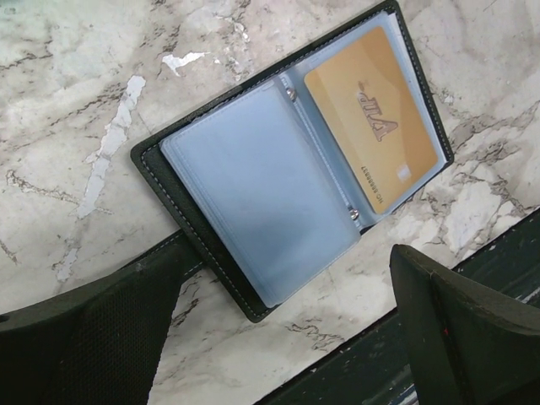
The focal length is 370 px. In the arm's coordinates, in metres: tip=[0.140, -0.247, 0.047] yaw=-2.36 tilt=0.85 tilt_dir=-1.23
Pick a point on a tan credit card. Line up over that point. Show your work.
Tan credit card: pixel (373, 118)
Going straight down, the gripper lands at: (261, 238)
Error right in the image ≈ 0.062 m
Error up in the image ≈ 0.060 m
Image right, in the arm's axes = (cos(yaw), sin(yaw)) = (cos(-2.36), sin(-2.36)) = (-0.710, -0.704)
Image up, in the arm's axes = (-sin(yaw), cos(yaw)) = (0.704, -0.710)
Move = error right · image right + error up · image up = 0.062 · (-0.710, -0.704) + 0.060 · (0.704, -0.710) = (-0.002, -0.086) m
Goal = tip + move = (0.140, -0.247) + (-0.002, -0.086) = (0.138, -0.333) m
Distance to move = √((-0.002)² + (-0.086)²) = 0.086 m
Lined up already (within 0.02 m)? 0.086 ≥ 0.02, so no
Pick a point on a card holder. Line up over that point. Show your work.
Card holder: pixel (257, 187)
Going straight down, the gripper lands at: (261, 238)
Error right in the image ≈ -0.001 m
Error up in the image ≈ 0.025 m
Image right, in the arm's axes = (cos(yaw), sin(yaw)) = (cos(-2.36), sin(-2.36)) = (-0.710, -0.704)
Image up, in the arm's axes = (-sin(yaw), cos(yaw)) = (0.704, -0.710)
Move = error right · image right + error up · image up = -0.001 · (-0.710, -0.704) + 0.025 · (0.704, -0.710) = (0.018, -0.017) m
Goal = tip + move = (0.140, -0.247) + (0.018, -0.017) = (0.158, -0.264) m
Distance to move = √(0.018² + (-0.017)²) = 0.025 m
Lined up already (within 0.02 m)? 0.025 ≥ 0.02, so no
